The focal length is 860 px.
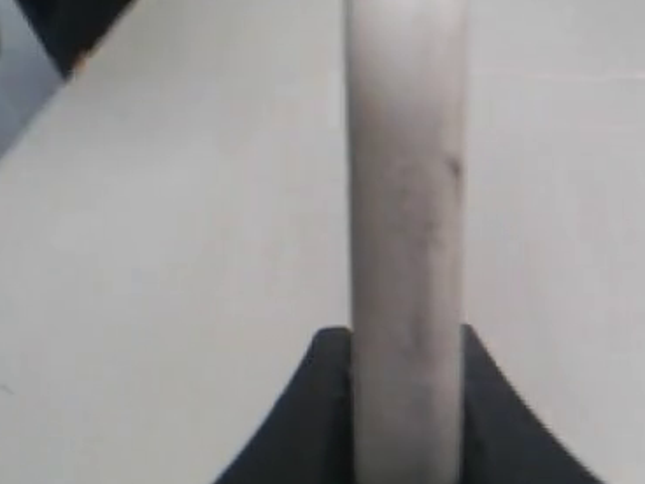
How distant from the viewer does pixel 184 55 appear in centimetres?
74.5

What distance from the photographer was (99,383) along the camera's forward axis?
43.7 centimetres

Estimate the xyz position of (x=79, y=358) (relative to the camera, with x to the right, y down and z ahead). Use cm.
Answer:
(-12.1, 5.7, 45.2)

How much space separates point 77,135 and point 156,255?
6.78 inches

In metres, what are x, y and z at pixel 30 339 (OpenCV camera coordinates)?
(-0.150, 0.049, 0.467)

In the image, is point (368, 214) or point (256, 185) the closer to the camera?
point (368, 214)

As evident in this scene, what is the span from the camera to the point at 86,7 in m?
1.132

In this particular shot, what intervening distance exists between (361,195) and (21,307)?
0.446 metres

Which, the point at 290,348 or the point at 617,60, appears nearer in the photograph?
the point at 290,348

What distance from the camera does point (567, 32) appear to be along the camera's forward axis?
0.722 m

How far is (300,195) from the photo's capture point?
554mm

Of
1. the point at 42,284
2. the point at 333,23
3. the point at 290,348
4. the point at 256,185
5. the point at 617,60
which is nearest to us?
the point at 290,348

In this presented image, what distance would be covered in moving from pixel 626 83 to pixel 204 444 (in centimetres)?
42.8

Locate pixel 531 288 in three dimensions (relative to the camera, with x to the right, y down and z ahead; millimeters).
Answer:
(113, 25, 464)

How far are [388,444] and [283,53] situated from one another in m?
0.674

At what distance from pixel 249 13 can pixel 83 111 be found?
213 mm

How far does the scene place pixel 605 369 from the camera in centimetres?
41.2

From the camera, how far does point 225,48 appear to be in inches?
29.46

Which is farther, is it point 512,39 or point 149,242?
point 512,39

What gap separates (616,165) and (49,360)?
35.7cm

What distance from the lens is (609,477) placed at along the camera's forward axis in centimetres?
36.5

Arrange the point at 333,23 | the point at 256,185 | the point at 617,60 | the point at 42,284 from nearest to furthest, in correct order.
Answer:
the point at 42,284 → the point at 256,185 → the point at 617,60 → the point at 333,23

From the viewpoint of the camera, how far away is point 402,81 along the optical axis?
0.231ft
